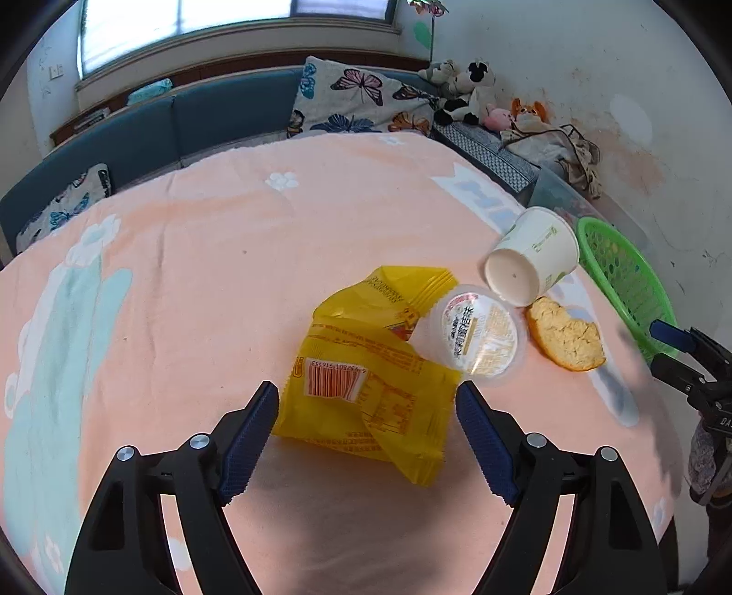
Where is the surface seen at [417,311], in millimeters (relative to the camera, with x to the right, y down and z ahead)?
(23, 0, 124)

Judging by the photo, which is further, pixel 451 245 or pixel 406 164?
pixel 406 164

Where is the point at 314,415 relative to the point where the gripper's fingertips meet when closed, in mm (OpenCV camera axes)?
(-24, 16, -1)

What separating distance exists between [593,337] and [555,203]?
28.99 inches

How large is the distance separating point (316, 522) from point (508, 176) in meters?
1.094

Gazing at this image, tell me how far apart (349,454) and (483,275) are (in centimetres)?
18.7

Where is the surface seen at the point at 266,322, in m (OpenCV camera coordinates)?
(-0.066, 0.007, 0.181)

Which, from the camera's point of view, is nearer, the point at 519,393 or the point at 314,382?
the point at 314,382

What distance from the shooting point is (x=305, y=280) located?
206 mm

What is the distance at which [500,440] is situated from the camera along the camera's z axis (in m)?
0.073

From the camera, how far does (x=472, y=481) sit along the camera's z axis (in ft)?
0.447

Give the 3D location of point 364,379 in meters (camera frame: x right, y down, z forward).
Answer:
(0.000, 0.032, 0.130)

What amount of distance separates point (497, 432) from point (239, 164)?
1.260 ft

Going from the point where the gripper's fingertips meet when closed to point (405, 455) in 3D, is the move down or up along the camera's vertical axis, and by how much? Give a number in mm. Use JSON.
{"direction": "down", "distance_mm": 29}

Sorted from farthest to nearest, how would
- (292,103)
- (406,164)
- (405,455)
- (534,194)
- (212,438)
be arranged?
(292,103), (534,194), (406,164), (405,455), (212,438)

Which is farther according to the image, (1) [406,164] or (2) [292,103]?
(2) [292,103]

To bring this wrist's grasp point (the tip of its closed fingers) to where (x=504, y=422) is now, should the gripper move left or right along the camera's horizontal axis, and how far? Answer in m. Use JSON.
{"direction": "right", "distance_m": 0.047}

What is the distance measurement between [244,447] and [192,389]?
0.098m

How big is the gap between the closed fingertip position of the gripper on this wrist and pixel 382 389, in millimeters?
9

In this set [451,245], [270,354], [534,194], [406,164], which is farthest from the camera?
[534,194]

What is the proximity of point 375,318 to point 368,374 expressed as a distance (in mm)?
26

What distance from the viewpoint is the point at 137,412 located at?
0.129 m

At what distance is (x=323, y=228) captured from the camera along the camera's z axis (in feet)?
0.798

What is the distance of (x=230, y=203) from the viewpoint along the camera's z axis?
0.830 feet

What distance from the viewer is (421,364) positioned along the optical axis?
0.445ft

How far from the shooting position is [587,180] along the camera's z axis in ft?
2.214

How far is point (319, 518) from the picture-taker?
117 mm
